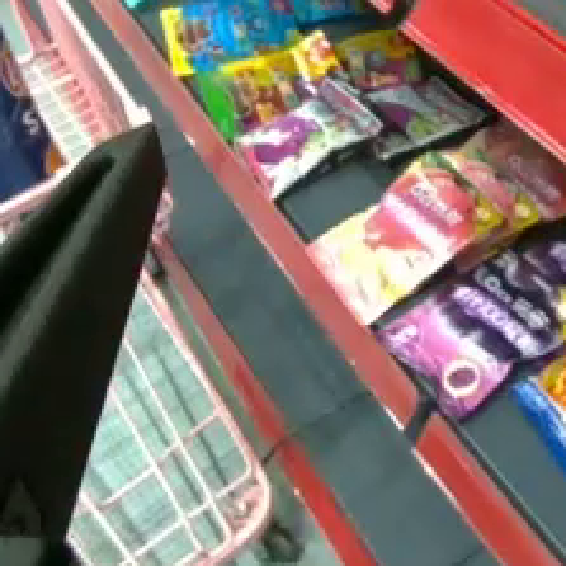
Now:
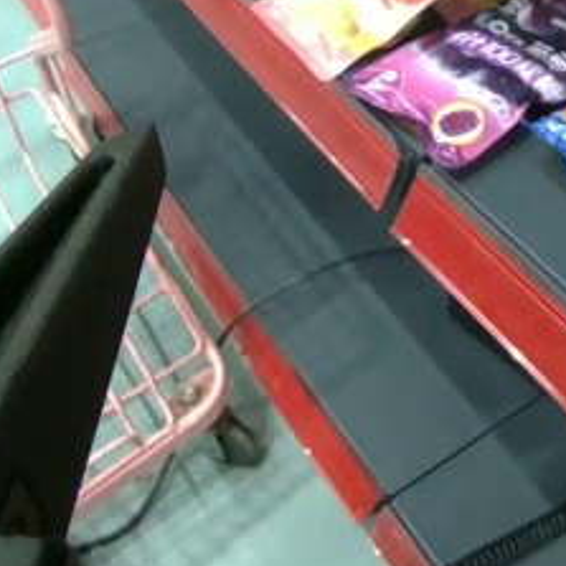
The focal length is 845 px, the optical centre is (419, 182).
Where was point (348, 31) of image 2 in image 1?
[380, 284]
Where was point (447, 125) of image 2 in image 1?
[454, 380]
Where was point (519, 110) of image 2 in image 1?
[505, 367]
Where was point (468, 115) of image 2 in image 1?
[468, 371]
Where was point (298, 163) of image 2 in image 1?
hidden
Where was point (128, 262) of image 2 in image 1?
on the gripper
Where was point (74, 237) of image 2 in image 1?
on the gripper
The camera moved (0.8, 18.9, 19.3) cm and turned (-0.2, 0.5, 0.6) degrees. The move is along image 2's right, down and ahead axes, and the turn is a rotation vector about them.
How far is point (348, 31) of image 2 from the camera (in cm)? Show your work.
In image 1: (380, 284)
Lens distortion: small
Without the rotation = (380, 284) rotated by (0.2, -0.5, -0.6) degrees = (374, 281)
Disparity in y = 281 - 31 = 250 px
Pixels from centre = 281 - 182 = 99 px
Depth = (focal length * move down - pixels from centre * move ahead) / disparity = (845 * 18.9 - 99 * 19.3) / 250 = (15970.5 - 1910.7) / 250 = 14059.8 / 250 = 56.2 cm
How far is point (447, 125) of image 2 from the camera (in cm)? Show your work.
In image 1: (454, 380)
Lens distortion: small
Without the rotation = (454, 380) rotated by (0.2, -0.5, -0.6) degrees = (449, 376)
Disparity in y = 376 - 125 = 251 px
Pixels from centre = 376 - 182 = 194 px
Depth = (focal length * move down - pixels from centre * move ahead) / disparity = (845 * 18.9 - 194 * 19.3) / 251 = (15970.5 - 3744.2) / 251 = 12226.3 / 251 = 48.7 cm
